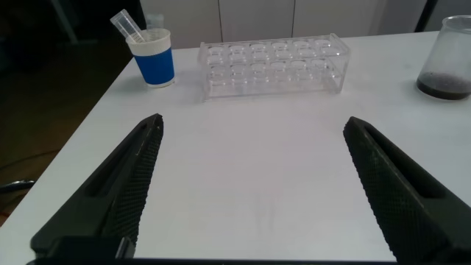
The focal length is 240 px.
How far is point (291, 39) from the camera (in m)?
0.41
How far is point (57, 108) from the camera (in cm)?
190.2
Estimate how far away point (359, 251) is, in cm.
21.0
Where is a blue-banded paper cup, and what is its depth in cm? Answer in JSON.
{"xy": [151, 51], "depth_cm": 40.8}
